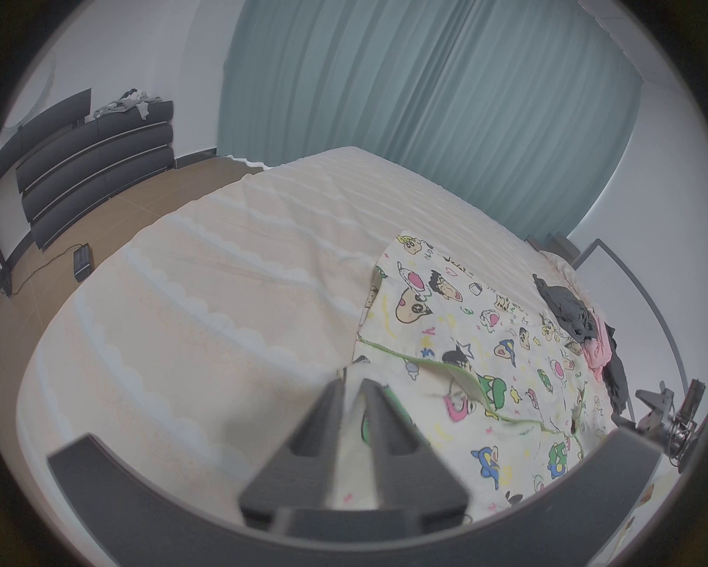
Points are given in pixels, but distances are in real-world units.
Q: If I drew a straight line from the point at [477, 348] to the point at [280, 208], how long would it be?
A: 13.1 in
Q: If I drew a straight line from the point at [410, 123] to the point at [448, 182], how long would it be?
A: 19.5 in
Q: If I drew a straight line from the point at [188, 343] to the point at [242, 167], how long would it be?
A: 74.8 in
